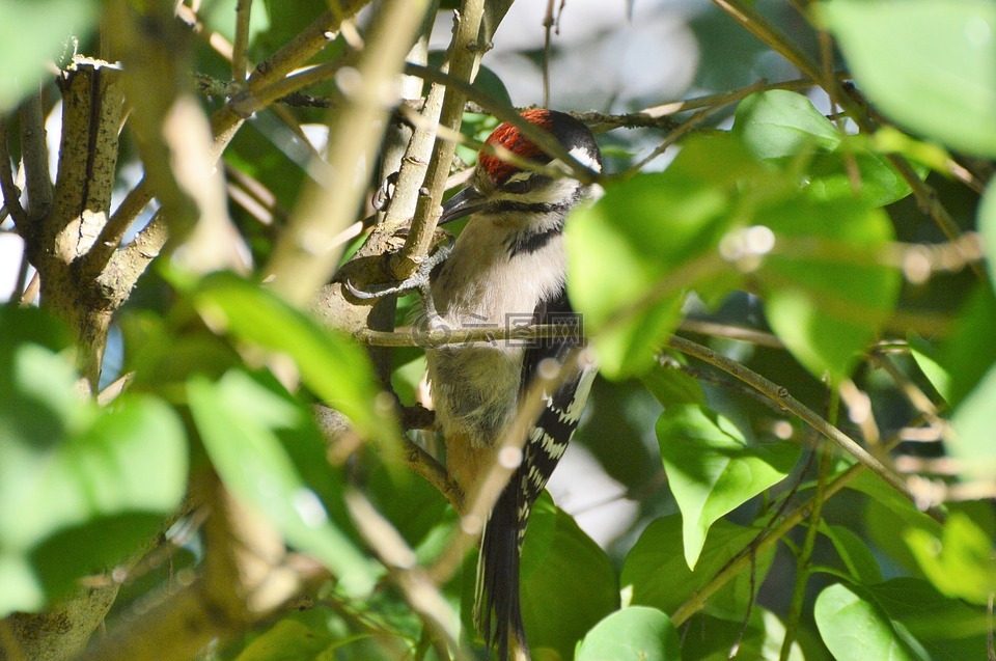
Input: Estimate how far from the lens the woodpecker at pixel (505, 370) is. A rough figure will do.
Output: 495 mm from the camera.
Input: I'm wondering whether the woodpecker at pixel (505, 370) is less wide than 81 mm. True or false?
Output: true
